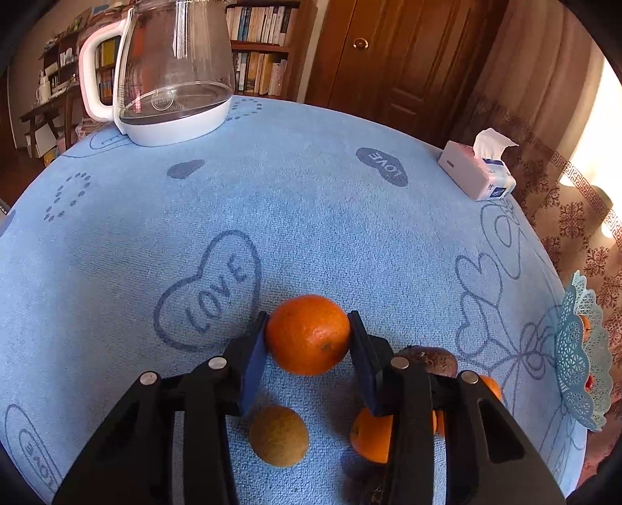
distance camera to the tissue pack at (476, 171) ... 0.25 m
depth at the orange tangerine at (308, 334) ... 0.09 m
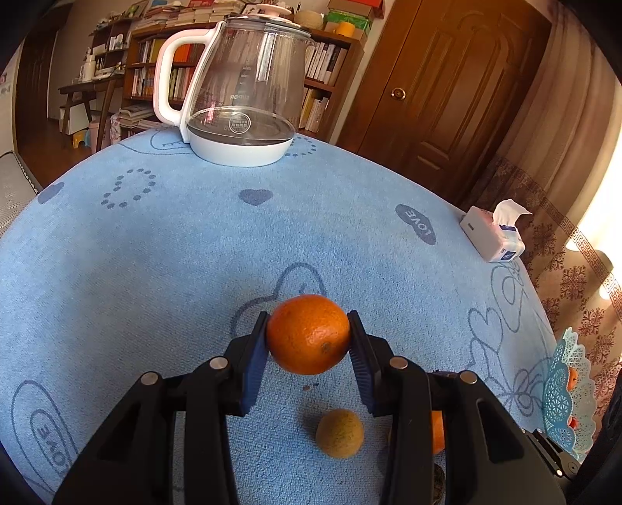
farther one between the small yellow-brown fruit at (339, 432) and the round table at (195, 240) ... The round table
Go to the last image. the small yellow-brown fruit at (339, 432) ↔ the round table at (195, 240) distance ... 0.16 m
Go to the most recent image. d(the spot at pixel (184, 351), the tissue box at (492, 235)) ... 0.41 m
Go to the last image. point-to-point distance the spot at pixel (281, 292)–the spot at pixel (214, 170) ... 0.17 m
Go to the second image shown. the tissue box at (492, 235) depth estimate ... 0.29 m
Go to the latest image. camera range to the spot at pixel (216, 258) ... 0.16 m
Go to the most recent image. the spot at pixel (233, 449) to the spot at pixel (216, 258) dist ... 0.13 m
